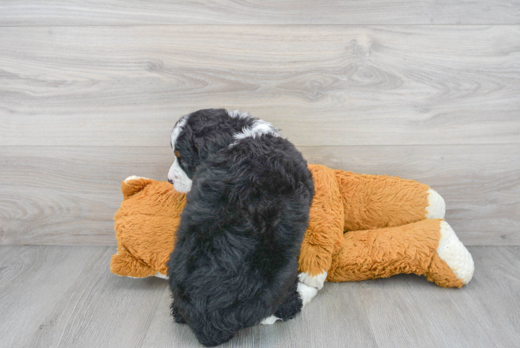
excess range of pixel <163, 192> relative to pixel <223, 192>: 16 cm
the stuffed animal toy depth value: 71 cm
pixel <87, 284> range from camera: 78 cm
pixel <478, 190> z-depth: 86 cm
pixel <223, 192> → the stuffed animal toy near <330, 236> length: 19 cm
